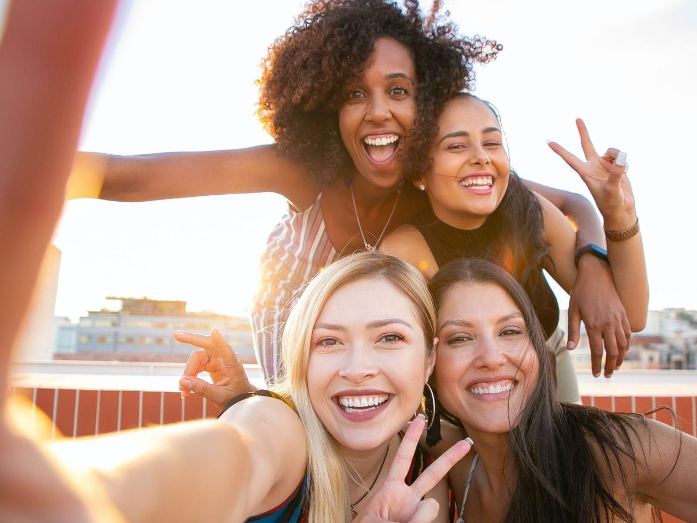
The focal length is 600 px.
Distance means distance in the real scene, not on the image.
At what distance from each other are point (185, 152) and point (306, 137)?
0.71 metres

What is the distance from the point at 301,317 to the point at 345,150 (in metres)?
1.31

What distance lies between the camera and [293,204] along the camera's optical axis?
3327mm

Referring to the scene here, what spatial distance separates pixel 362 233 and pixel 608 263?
1.30 meters

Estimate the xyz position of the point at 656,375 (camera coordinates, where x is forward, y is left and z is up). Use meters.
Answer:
(7.79, -4.09, -1.51)

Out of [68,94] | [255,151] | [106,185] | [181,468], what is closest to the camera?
[68,94]

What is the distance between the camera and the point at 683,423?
15.9ft

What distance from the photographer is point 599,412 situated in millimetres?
2420

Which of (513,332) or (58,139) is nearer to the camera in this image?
(58,139)

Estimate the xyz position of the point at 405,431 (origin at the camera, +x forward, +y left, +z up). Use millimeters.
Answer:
(2700, -259, -772)

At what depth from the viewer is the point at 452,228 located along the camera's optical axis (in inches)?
124

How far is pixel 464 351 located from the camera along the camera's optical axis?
8.20ft

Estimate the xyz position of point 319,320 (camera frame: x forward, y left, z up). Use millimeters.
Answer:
(2398, 114, -237)

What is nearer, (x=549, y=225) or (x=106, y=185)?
(x=106, y=185)

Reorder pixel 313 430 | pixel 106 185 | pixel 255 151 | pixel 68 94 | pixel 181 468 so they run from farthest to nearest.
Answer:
pixel 255 151, pixel 106 185, pixel 313 430, pixel 181 468, pixel 68 94

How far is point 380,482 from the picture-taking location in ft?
7.90

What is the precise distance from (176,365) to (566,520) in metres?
5.40

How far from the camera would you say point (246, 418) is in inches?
71.3

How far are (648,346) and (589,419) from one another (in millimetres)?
61999

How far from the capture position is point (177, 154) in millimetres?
2953

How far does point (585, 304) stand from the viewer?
2923mm

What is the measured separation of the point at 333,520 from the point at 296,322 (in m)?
0.78
